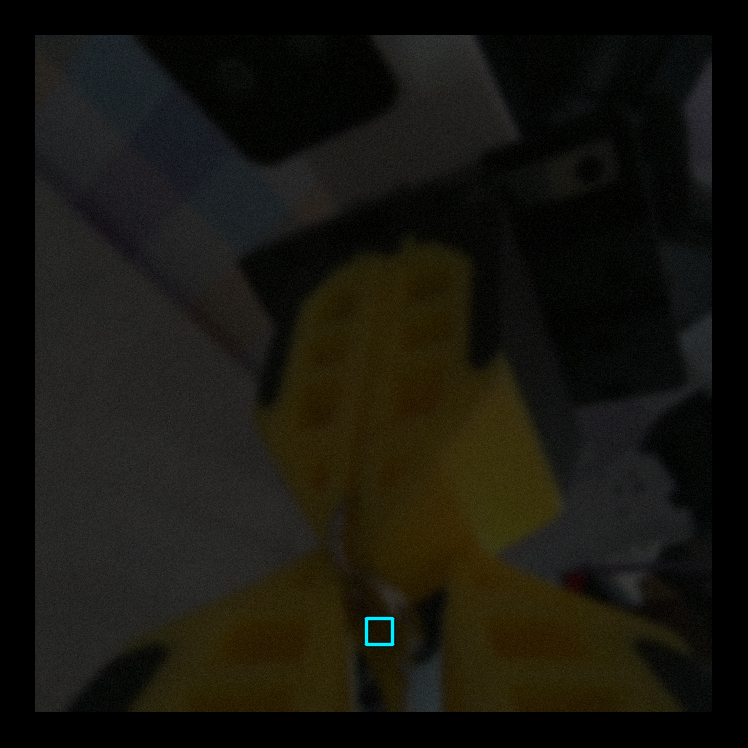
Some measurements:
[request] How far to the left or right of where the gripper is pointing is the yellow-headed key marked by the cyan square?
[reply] 3 mm to the left
